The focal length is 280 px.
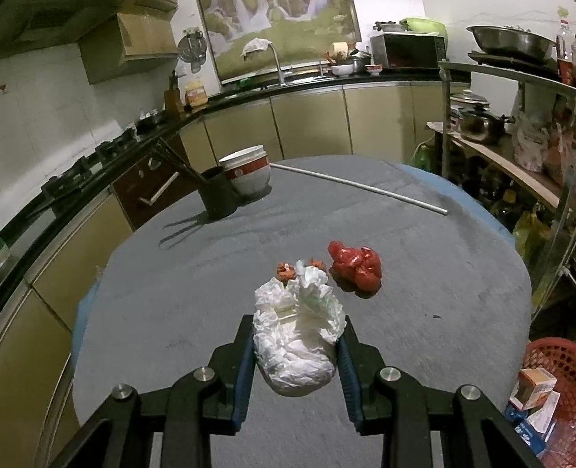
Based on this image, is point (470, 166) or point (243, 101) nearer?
point (470, 166)

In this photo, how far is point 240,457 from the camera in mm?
208

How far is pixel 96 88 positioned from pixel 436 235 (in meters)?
1.89

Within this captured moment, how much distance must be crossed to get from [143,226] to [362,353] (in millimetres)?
755

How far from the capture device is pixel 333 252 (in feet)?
1.26

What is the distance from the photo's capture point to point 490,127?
2.415 ft

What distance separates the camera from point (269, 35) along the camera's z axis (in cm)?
167.0

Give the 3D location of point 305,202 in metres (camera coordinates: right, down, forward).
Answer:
(0.038, -0.069, 0.599)

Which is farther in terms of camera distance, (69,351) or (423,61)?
(423,61)

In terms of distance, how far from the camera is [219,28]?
1.62 m

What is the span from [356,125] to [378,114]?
150 mm

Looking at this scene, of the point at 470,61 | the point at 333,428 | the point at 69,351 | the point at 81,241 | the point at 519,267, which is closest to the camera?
the point at 333,428

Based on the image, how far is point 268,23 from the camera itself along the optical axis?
1.61 m

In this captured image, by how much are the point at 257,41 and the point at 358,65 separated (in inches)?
27.48

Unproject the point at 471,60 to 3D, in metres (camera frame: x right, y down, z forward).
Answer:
(1.121, -1.108, 1.159)

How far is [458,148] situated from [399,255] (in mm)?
1061

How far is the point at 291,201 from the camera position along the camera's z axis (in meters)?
0.62

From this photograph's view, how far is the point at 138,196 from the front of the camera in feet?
2.83

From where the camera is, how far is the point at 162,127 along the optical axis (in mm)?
1190

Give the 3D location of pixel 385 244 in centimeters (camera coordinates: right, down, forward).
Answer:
(16.0, 1.7, 43.0)

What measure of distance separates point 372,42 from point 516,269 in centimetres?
189.4

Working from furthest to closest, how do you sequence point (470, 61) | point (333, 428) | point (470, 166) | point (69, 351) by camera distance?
point (470, 61) → point (470, 166) → point (69, 351) → point (333, 428)

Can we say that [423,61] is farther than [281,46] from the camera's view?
No
